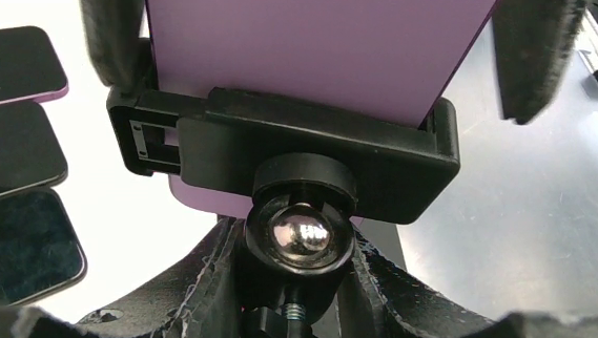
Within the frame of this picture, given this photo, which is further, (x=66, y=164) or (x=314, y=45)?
(x=66, y=164)

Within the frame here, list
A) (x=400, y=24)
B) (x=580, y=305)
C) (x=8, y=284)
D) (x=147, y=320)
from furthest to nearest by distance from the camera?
(x=580, y=305) > (x=8, y=284) > (x=400, y=24) > (x=147, y=320)

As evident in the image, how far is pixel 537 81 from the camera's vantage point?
9.3 cm

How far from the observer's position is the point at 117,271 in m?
0.29

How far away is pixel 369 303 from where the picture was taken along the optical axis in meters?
0.09

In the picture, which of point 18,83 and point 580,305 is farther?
point 580,305

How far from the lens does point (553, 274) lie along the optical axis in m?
0.41

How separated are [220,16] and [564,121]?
54.8 cm

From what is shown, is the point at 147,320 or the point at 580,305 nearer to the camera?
the point at 147,320

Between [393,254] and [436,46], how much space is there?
28.9 cm

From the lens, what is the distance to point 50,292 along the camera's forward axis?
27.1cm

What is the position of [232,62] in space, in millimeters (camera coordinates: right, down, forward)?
(-15, -25, 106)

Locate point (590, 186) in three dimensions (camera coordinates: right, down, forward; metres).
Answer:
(0.315, 0.019, 0.489)

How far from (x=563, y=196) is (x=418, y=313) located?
0.47 meters

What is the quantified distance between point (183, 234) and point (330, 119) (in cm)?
23.4

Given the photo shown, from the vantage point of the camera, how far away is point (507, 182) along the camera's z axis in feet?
1.48

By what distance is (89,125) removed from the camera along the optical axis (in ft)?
1.11

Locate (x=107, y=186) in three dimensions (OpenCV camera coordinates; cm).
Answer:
(-13.4, 1.2, 31.9)

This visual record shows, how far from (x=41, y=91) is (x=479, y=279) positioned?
0.38 metres

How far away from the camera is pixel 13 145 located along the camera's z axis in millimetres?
305

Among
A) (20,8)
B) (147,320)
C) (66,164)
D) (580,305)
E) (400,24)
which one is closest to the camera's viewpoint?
(147,320)

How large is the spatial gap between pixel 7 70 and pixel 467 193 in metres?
0.39

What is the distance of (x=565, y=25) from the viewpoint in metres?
0.09
